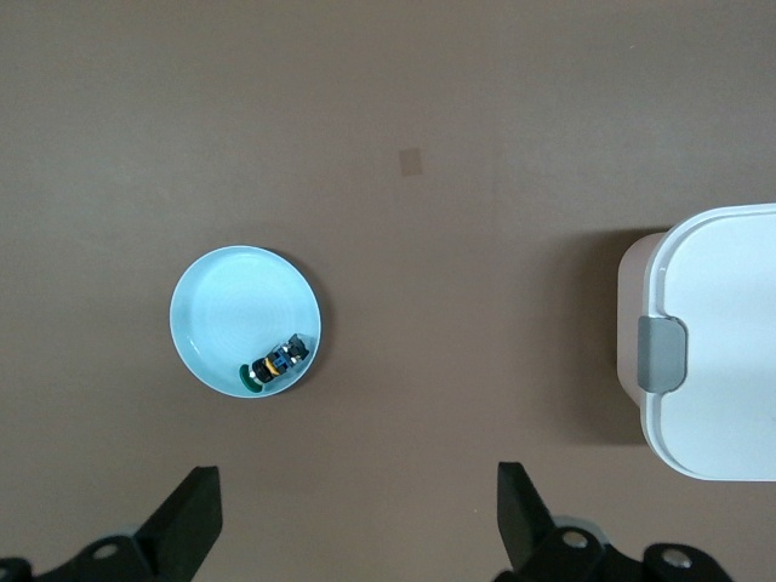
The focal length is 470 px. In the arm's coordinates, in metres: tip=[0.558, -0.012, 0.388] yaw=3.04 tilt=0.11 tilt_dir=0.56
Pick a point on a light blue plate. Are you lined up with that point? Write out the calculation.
Light blue plate: pixel (240, 300)
Spot straight below the gripper: (411, 297)
Gap right in the image: about -0.206 m
Gap up in the image: about -0.001 m
Image right, in the arm's axes = (cos(yaw), sin(yaw)) = (cos(3.04), sin(3.04)) = (-0.995, 0.101)
Image up, in the arm's axes = (-sin(yaw), cos(yaw)) = (-0.101, -0.995)
Move = gap right * image right + gap up * image up = -0.206 * (-0.995, 0.101) + (-0.001) * (-0.101, -0.995) = (0.205, -0.020) m
Target = tip + move = (0.558, -0.012) + (0.205, -0.020) = (0.763, -0.032) m
Length of the move = sqrt(0.205^2 + (-0.020)^2) = 0.206 m
Lined up (within 0.02 m)? 0.206 >= 0.02, so no
